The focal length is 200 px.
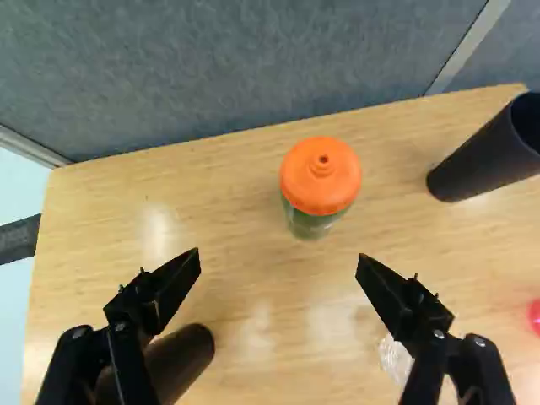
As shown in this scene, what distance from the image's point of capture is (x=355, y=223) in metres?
0.36

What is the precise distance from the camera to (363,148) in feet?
1.31

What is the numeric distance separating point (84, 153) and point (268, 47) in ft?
1.55

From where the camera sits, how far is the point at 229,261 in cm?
36.3

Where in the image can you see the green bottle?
(309,224)

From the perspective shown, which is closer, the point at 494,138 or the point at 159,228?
the point at 494,138

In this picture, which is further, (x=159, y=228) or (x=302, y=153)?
(x=159, y=228)

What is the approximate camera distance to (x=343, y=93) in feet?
1.34

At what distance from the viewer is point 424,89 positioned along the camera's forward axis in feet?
1.41

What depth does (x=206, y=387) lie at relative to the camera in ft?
1.02

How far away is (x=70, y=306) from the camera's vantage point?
367 mm

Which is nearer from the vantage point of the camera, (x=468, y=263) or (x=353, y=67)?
(x=468, y=263)

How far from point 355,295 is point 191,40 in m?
0.46

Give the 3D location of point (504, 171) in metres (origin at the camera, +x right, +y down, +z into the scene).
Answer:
(0.271, -0.047, 0.232)

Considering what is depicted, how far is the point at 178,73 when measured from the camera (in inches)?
12.72

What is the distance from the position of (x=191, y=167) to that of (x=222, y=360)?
1.178ft

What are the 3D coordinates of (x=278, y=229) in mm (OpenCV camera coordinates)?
(1, 33, 371)

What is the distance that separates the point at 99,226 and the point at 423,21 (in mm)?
676
